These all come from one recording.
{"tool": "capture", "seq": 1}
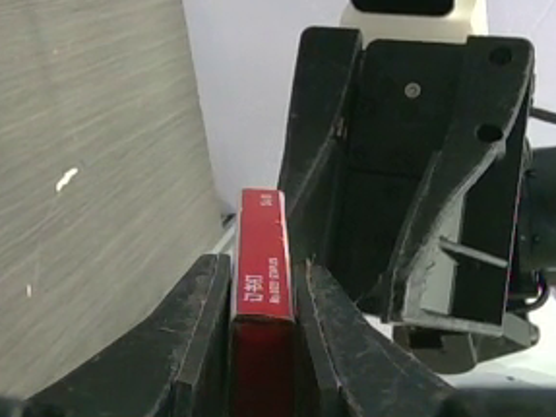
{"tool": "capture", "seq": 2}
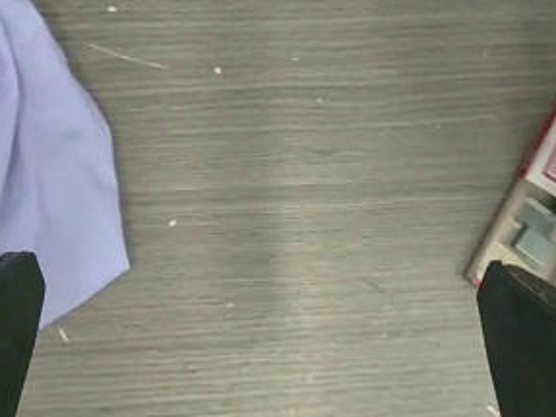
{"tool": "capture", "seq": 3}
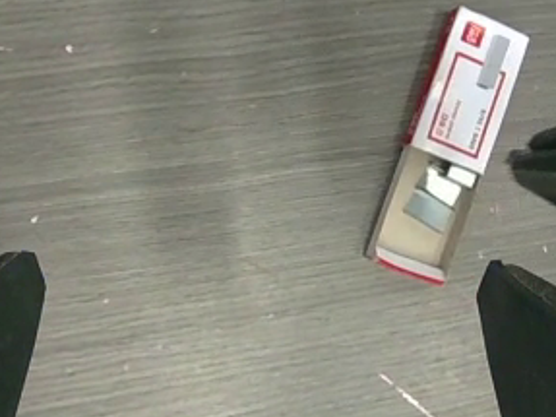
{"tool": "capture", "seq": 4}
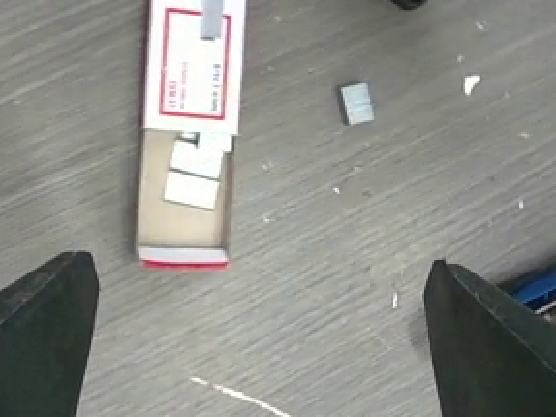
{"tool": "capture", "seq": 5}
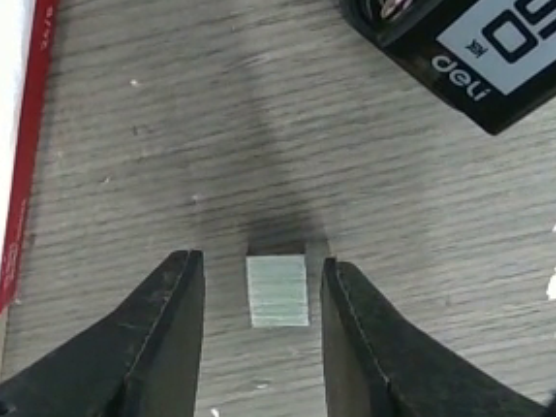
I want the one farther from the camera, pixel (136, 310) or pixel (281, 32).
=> Pixel (281, 32).
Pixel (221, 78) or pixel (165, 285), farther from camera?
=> Pixel (221, 78).
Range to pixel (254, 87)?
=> 145 millimetres.
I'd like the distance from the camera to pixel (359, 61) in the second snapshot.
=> 358 millimetres.
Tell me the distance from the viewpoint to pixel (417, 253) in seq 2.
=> 358 millimetres.
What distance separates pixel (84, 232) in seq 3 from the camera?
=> 322 millimetres.
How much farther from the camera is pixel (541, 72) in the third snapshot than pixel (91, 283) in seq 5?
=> 205 millimetres.
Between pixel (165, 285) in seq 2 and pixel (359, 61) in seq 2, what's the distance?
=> 138 millimetres.
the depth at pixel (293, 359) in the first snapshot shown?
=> 120 millimetres.
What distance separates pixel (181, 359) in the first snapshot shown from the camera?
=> 93 millimetres.
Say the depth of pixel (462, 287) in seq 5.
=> 161 millimetres.
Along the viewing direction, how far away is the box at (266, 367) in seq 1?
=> 122 millimetres.
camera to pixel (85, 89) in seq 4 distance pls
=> 302 millimetres.
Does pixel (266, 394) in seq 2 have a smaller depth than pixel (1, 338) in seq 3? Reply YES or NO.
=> NO.
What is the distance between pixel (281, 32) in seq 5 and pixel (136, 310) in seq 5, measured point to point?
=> 60 millimetres.
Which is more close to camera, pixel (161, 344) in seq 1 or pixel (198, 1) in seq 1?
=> Pixel (161, 344) in seq 1.
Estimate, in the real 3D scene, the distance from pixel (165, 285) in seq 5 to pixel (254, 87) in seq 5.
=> 44 millimetres.
